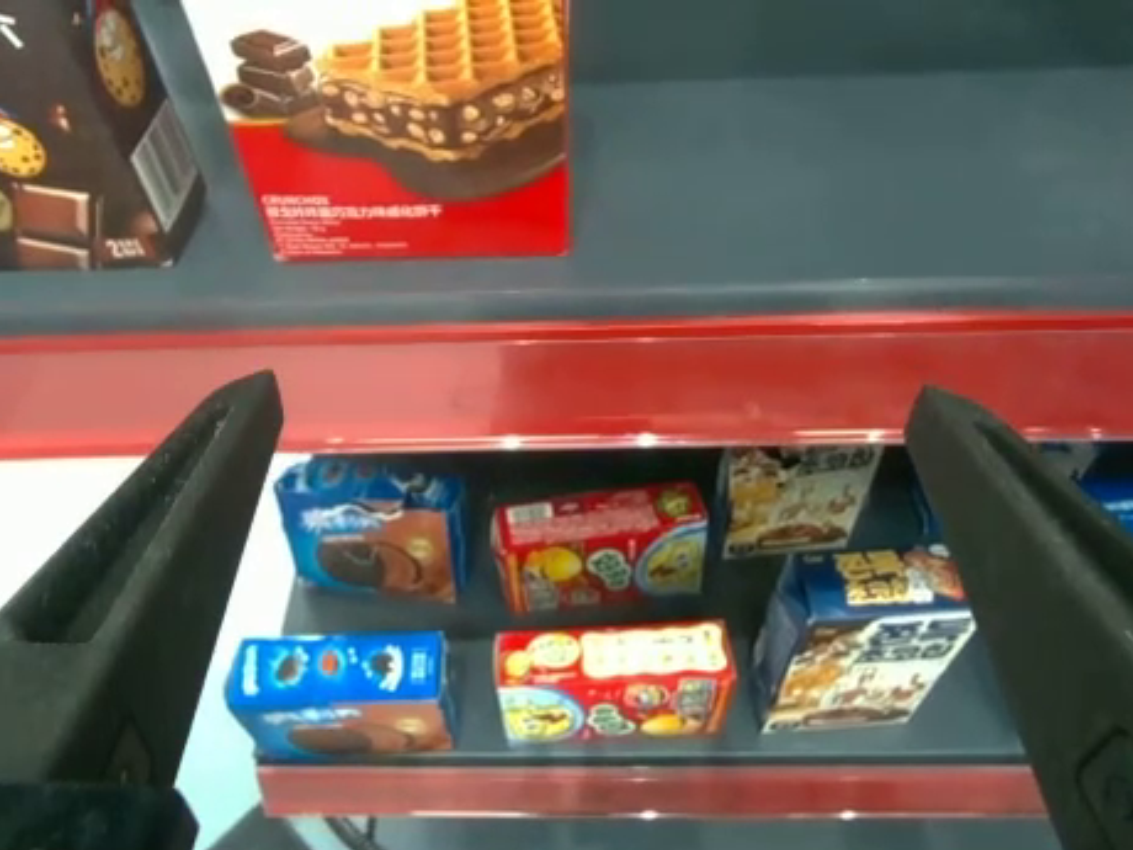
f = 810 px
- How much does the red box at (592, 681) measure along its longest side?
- 145 mm, roughly.
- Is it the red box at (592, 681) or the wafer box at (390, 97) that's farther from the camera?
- It would be the red box.
